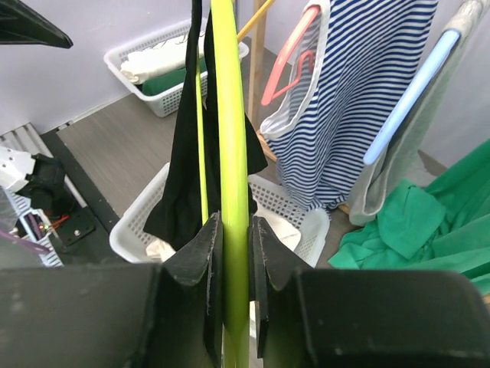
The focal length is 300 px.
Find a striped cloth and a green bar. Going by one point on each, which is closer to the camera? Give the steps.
Striped cloth: pixel (324, 126), depth ≈ 42.0 cm
Green bar: pixel (233, 184), depth ≈ 11.9 cm
Depths: 11.9 < 42.0
Answer: green bar
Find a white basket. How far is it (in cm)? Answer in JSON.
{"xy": [162, 103], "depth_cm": 76.9}
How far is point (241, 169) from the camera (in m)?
0.121
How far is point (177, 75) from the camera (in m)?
0.811
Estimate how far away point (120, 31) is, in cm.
82.8
